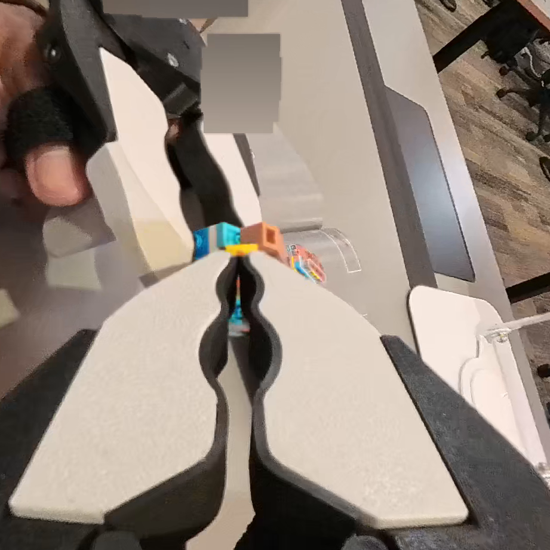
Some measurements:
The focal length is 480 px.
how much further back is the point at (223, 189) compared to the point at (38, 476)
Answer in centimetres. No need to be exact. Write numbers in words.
Thirteen centimetres
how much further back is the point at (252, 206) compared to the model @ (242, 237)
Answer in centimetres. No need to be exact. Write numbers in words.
Five centimetres
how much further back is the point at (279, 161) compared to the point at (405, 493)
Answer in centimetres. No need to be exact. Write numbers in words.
Thirty-four centimetres
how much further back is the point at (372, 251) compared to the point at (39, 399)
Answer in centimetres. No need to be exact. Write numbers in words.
Thirty-nine centimetres
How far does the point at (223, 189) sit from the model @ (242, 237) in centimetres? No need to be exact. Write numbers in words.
Five centimetres
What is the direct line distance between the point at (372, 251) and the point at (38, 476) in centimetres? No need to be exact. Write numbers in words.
Forty-two centimetres
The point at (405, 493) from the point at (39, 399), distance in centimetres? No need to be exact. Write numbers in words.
Six centimetres
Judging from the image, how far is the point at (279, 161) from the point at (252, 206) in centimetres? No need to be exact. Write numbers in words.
Twenty-one centimetres
